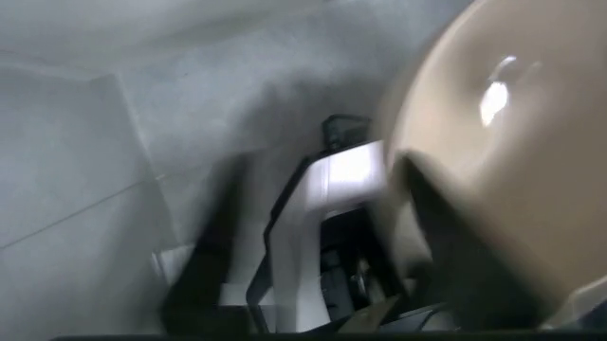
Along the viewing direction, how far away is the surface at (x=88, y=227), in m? Approx. 0.466 metres
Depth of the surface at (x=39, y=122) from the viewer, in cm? Approx. 41.6 centimetres
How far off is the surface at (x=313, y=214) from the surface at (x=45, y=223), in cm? Approx. 35.8 centimetres
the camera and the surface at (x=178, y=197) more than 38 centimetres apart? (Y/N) Y
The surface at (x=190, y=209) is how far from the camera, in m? Approx. 0.700 metres
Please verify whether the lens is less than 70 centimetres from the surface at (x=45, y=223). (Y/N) Y
